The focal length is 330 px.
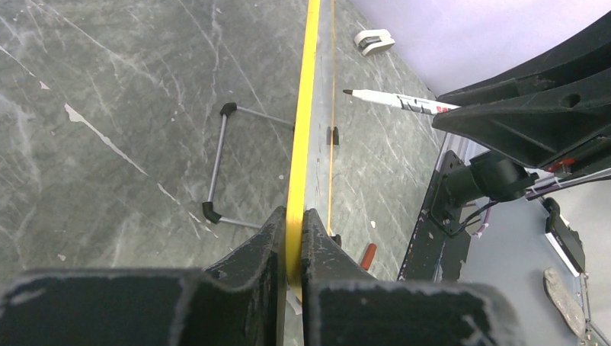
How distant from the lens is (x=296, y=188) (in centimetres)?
12.9

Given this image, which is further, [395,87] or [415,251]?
[395,87]

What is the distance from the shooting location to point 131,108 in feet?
1.147

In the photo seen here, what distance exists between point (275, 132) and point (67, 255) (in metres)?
0.264

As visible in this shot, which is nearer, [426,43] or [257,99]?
[257,99]

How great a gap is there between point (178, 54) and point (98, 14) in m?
0.090

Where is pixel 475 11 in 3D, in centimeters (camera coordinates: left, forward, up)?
(-35.0, 66.7, 33.3)

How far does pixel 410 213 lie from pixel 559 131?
0.349m

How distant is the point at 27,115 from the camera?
0.295 m

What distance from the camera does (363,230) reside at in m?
0.469

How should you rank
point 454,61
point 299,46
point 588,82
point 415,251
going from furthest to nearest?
point 454,61, point 299,46, point 415,251, point 588,82

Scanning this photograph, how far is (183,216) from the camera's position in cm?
33.7

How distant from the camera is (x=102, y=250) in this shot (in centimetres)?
28.7

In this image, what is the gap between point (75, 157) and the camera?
30.3cm

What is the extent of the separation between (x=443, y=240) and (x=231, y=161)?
1.274ft

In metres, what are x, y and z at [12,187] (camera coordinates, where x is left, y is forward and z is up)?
(0.240, 0.270, -0.012)

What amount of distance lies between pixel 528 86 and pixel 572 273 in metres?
0.856

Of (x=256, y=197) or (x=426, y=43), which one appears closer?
(x=256, y=197)

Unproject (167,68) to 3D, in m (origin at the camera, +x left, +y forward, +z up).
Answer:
(0.164, 0.392, 0.124)

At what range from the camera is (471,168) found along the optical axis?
0.571 m

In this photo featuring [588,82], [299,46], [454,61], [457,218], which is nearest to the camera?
[588,82]

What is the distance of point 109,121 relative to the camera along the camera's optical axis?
0.332 metres

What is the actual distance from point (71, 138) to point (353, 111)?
40.4cm
